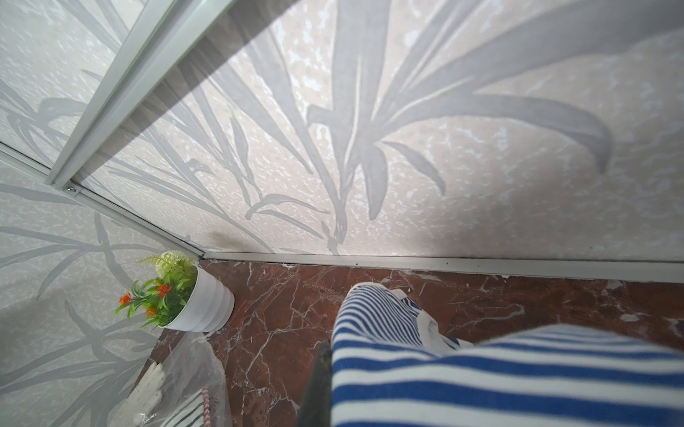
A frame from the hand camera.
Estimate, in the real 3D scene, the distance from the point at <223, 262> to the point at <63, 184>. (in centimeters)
The point at <63, 184> lies at a distance from the point at <223, 262> of about 38.8 cm.
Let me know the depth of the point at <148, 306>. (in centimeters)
Measured from the camera, the point at <148, 306> is 46.3 cm away.
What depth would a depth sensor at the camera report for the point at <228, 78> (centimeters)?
In this image, the depth of the point at <228, 78> is roughly 23.4 cm.
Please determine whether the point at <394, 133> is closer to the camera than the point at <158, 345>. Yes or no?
yes
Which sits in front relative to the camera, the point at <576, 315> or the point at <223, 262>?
Between the point at <576, 315> and the point at <223, 262>, the lens is nearest to the point at <576, 315>.
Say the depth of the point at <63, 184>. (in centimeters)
The point at <63, 184> is at a depth of 54.9 cm.
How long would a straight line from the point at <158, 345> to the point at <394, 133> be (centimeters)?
From the point at <158, 345> to the point at <394, 133> it is 81.7 cm.
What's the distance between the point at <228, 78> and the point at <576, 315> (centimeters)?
Straight-line distance, the point at <228, 78> to the point at <576, 315>: 42.8 cm.
